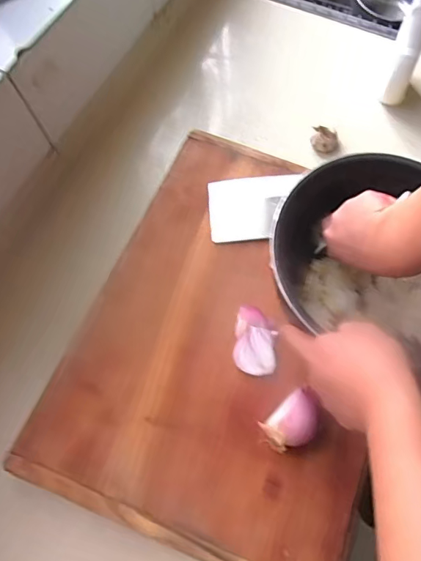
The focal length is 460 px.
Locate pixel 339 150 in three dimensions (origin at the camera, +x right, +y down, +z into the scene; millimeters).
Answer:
(201, -204, 690)

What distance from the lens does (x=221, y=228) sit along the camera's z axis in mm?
638

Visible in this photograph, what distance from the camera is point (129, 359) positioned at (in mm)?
594

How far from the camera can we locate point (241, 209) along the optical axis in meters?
0.644

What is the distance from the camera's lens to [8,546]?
577mm

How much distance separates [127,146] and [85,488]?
0.460 m

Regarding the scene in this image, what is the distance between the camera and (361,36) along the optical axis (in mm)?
780

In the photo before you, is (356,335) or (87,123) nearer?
(356,335)

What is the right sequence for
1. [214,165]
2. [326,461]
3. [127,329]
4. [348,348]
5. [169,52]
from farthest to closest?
[169,52] → [214,165] → [127,329] → [326,461] → [348,348]

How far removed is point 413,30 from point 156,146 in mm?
425

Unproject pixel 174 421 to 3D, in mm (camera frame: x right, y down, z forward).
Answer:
(-37, 156, 564)

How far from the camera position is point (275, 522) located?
1.705ft

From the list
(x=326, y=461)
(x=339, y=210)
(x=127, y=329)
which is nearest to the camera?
(x=339, y=210)

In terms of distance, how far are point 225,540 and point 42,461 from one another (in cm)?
21.3

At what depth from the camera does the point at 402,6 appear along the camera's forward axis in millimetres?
846

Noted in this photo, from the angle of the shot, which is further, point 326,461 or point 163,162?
point 163,162

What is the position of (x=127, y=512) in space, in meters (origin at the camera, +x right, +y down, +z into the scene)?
(-0.083, 0.238, 0.540)

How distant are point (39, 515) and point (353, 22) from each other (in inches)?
34.60

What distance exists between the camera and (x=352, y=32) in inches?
30.79

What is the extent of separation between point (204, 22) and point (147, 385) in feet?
2.059

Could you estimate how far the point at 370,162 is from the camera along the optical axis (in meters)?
0.498

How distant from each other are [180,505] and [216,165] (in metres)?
0.428

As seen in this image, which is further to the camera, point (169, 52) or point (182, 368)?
point (169, 52)
